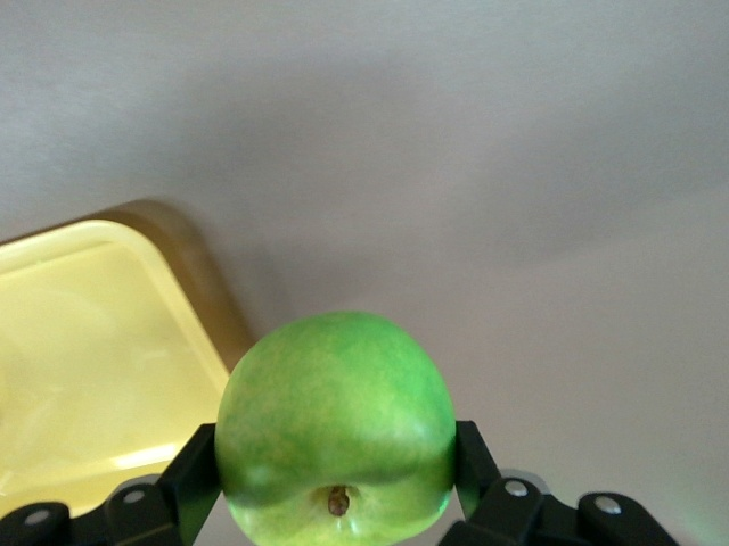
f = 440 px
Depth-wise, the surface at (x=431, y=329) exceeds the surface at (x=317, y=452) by 226mm.
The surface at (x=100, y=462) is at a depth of 419mm.
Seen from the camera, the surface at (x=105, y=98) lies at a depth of 266mm.
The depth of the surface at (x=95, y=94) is 265mm.
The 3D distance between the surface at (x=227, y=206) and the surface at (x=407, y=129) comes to 131mm.
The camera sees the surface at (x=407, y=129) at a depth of 274mm.
